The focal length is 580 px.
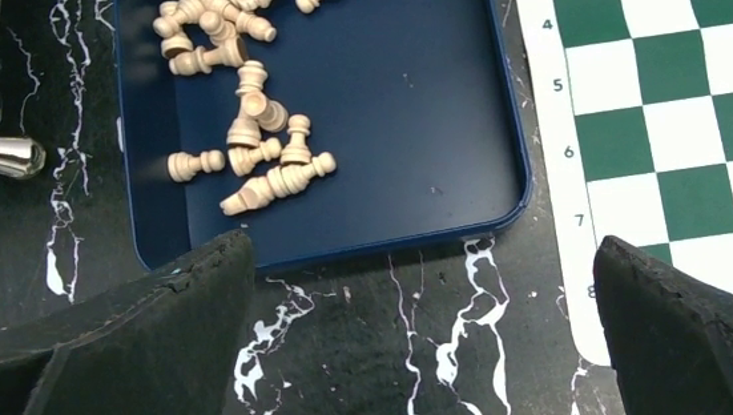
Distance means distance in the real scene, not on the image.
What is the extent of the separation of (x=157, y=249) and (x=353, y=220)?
97 mm

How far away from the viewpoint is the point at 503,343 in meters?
0.294

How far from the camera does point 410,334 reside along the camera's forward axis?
30.4 centimetres

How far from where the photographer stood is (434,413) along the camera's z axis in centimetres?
29.7

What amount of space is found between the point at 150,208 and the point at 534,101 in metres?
0.205

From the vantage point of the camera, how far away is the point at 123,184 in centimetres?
34.5

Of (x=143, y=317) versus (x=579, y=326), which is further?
(x=579, y=326)

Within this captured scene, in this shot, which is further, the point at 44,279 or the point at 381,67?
the point at 44,279

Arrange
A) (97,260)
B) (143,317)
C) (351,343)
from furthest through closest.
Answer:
(97,260), (351,343), (143,317)

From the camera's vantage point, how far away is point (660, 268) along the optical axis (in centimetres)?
11.0

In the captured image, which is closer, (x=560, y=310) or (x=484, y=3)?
(x=560, y=310)

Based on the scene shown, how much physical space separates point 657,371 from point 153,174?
26.1 cm

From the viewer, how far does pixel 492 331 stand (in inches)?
11.64

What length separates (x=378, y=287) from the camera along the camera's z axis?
12.19 inches

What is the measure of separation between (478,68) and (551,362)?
0.160m

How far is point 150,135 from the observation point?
309 millimetres

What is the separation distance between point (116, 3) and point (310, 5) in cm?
9.8

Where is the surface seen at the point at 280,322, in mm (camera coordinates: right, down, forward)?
(-45, 61, 318)

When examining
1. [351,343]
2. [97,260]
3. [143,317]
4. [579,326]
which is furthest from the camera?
[97,260]

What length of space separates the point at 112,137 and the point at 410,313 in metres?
0.201

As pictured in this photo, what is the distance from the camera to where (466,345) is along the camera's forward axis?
297 mm

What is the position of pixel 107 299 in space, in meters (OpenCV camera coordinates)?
(-0.044, 0.016, 0.104)

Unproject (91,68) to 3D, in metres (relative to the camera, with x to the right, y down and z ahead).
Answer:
(-0.163, -0.083, 0.358)
